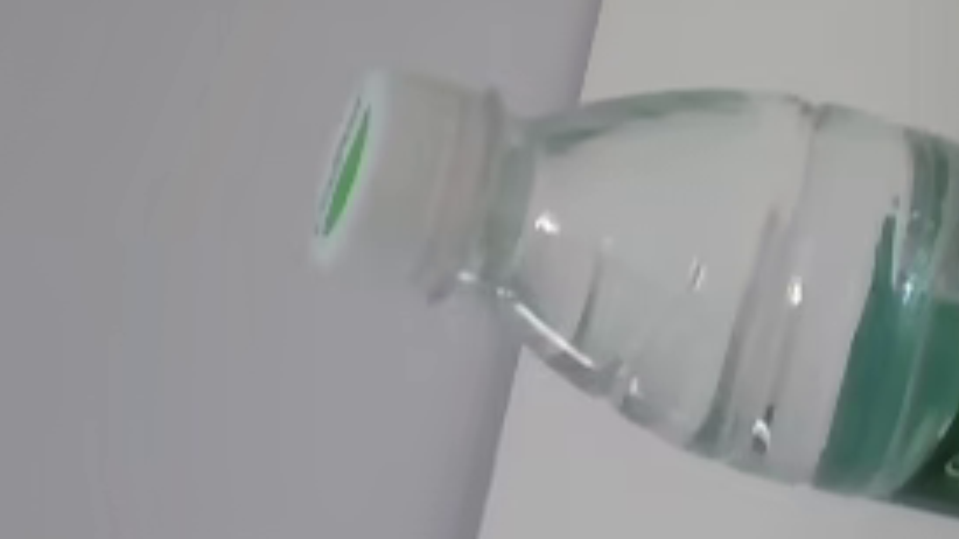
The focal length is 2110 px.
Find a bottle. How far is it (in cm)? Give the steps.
Pixel: (845, 302)
Edges: (807, 481), (915, 134)
Apparent size = √((915 − 807)² + (481 − 134)²) = 363 px
True size ≈ 5.6 cm
Distance = focal length × true size ÷ apparent size = 2110 × 5.6 ÷ 363 = 32.6 cm
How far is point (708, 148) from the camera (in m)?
0.32
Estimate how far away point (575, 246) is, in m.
0.32
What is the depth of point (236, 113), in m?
0.78
